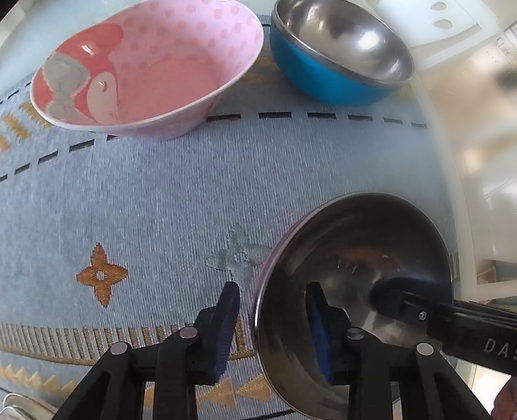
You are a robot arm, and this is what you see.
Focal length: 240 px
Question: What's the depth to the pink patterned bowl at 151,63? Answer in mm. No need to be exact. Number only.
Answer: 162

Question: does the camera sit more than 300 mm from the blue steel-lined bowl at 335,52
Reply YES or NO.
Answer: NO.

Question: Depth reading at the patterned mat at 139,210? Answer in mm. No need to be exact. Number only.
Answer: 147

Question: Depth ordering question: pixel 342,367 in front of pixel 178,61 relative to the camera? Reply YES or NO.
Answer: YES.

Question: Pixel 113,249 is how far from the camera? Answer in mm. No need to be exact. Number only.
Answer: 139

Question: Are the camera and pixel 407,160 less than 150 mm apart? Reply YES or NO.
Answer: NO.

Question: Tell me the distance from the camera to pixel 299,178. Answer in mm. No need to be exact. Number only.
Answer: 168

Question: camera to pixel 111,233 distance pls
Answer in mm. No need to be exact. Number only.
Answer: 140

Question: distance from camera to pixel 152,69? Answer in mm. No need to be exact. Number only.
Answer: 165

